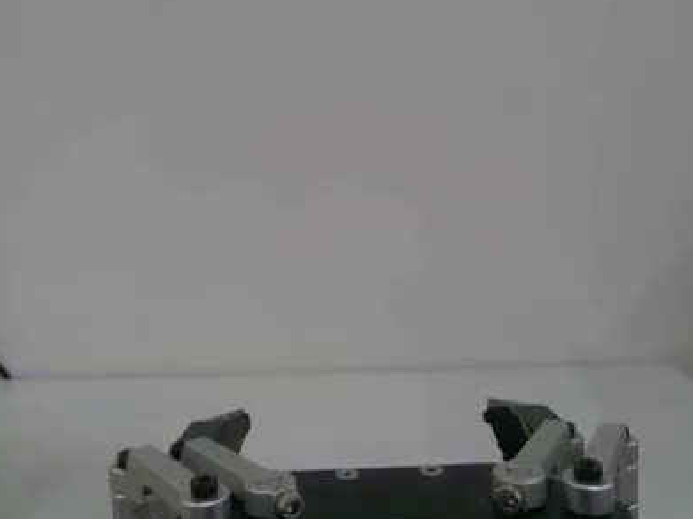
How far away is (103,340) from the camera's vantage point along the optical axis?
0.639m

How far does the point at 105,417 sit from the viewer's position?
541 mm

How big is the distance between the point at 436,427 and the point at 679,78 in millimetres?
377

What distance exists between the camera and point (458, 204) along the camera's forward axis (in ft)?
1.871

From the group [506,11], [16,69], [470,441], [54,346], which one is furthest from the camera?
[54,346]

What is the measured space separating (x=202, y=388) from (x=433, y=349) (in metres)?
0.242

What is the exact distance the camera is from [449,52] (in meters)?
0.542

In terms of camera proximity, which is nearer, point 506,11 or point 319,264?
point 506,11

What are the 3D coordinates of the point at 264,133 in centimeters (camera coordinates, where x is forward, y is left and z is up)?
(57.3, 8.0, 12.2)

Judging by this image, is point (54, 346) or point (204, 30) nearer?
point (204, 30)

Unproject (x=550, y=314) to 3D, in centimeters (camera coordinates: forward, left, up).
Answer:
(58.3, -20.3, -5.5)

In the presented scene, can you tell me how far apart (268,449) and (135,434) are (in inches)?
5.05

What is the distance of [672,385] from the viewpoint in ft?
1.740

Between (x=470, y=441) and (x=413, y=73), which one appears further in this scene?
(x=413, y=73)

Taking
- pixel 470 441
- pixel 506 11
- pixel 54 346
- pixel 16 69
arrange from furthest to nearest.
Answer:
pixel 54 346 → pixel 16 69 → pixel 506 11 → pixel 470 441

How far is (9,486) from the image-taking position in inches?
16.67

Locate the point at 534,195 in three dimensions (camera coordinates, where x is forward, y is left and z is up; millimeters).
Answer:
(561, -179, 60)

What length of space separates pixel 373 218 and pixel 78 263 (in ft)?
1.055

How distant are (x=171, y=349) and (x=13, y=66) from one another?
330 mm

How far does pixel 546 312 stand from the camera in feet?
1.913

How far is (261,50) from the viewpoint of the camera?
0.557 m

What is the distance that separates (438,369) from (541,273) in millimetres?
142

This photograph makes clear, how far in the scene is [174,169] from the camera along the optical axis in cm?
59.0
